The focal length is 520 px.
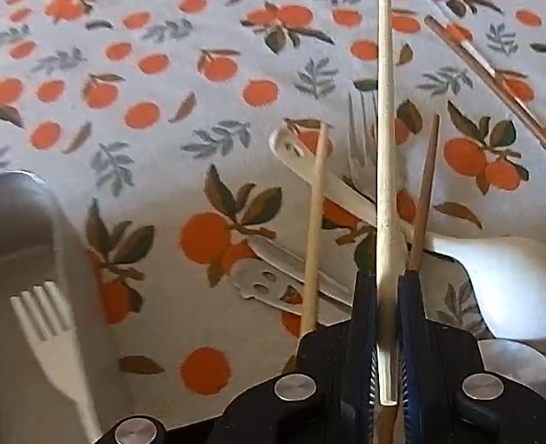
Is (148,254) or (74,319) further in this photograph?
(148,254)

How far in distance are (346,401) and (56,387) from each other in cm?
16.8

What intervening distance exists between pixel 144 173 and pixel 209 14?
0.140 metres

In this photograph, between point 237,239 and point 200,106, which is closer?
point 237,239

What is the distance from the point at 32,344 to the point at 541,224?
248mm

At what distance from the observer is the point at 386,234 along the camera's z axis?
5.55 inches

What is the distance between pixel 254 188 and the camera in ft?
0.842

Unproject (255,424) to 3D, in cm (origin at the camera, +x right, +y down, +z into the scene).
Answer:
(-0.4, 3.1, 7.6)

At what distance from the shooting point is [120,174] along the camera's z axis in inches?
10.44

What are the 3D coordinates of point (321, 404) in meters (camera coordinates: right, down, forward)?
(0.007, 0.030, 0.081)

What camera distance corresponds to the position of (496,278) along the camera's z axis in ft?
0.650

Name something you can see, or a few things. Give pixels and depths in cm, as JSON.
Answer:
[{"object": "dark chopstick", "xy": [425, 193], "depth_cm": 24.5}, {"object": "white plastic fork", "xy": [52, 343], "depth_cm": 20.4}, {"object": "pale bamboo chopstick", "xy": [386, 176], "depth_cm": 15.6}, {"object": "white ceramic spoon", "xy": [528, 285], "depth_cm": 19.3}]

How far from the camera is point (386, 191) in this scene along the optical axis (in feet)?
0.499

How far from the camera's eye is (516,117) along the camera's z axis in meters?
0.274

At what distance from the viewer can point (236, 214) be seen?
249 millimetres

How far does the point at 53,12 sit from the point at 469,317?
0.360 m

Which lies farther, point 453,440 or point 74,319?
point 74,319

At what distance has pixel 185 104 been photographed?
291 millimetres
